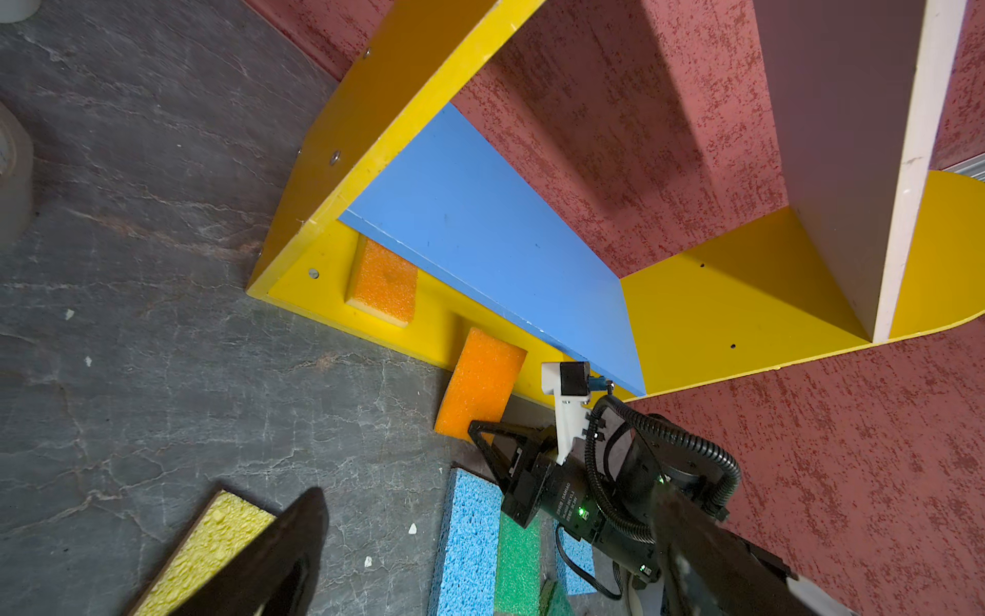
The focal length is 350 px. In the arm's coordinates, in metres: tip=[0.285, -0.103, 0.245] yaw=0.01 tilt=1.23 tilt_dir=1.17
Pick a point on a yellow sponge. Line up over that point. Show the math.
Yellow sponge: pixel (231, 522)
Where the gripper would land: (220, 534)
Error right in the image ≈ 0.004 m
Error up in the image ≈ 0.006 m
Image right, in the arm's axes = (cos(yaw), sin(yaw)) = (cos(0.01), sin(0.01)) = (1.000, 0.010)
Image up, in the arm's axes = (-sin(yaw), cos(yaw)) = (-0.010, 1.000)
Move = error right × image right + error up × image up = 0.004 × (1.000, 0.010) + 0.006 × (-0.010, 1.000) = (0.004, 0.006) m
Target = tip + move = (0.285, -0.103) + (0.004, 0.006) = (0.289, -0.097) m
Length of the move = √(0.004² + 0.006²) = 0.007 m
Lined up to begin with (within 0.02 m)? 0.007 < 0.02, so yes
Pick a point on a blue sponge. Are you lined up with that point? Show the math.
Blue sponge: pixel (463, 584)
Where the gripper would land: (220, 534)
Error right in the image ≈ 0.217 m
Error up in the image ≈ -0.035 m
Image right, in the arm's axes = (cos(yaw), sin(yaw)) = (cos(0.01), sin(0.01)) = (1.000, 0.010)
Image up, in the arm's axes = (-sin(yaw), cos(yaw)) = (-0.010, 1.000)
Move = error right × image right + error up × image up = 0.217 × (1.000, 0.010) + (-0.035) × (-0.010, 1.000) = (0.217, -0.033) m
Target = tip + move = (0.285, -0.103) + (0.217, -0.033) = (0.502, -0.136) m
Length of the move = √(0.217² + (-0.033)²) = 0.219 m
Lined up (within 0.02 m)? 0.219 ≥ 0.02, so no
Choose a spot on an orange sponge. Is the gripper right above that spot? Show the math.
Orange sponge: pixel (490, 362)
Where the gripper would land: (220, 534)
Error right in the image ≈ 0.199 m
Error up in the image ≈ 0.159 m
Image right, in the arm's axes = (cos(yaw), sin(yaw)) = (cos(0.01), sin(0.01)) = (1.000, 0.010)
Image up, in the arm's axes = (-sin(yaw), cos(yaw)) = (-0.010, 1.000)
Move = error right × image right + error up × image up = 0.199 × (1.000, 0.010) + 0.159 × (-0.010, 1.000) = (0.197, 0.161) m
Target = tip + move = (0.285, -0.103) + (0.197, 0.161) = (0.482, 0.058) m
Length of the move = √(0.197² + 0.161²) = 0.254 m
Lined up (within 0.02 m)? 0.254 ≥ 0.02, so no
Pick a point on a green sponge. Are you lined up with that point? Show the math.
Green sponge: pixel (517, 555)
Where the gripper would land: (220, 534)
Error right in the image ≈ 0.298 m
Error up in the image ≈ -0.015 m
Image right, in the arm's axes = (cos(yaw), sin(yaw)) = (cos(0.01), sin(0.01)) = (1.000, 0.010)
Image up, in the arm's axes = (-sin(yaw), cos(yaw)) = (-0.010, 1.000)
Move = error right × image right + error up × image up = 0.298 × (1.000, 0.010) + (-0.015) × (-0.010, 1.000) = (0.298, -0.012) m
Target = tip + move = (0.285, -0.103) + (0.298, -0.012) = (0.583, -0.115) m
Length of the move = √(0.298² + (-0.012)²) = 0.298 m
Lined up (within 0.02 m)? 0.298 ≥ 0.02, so no
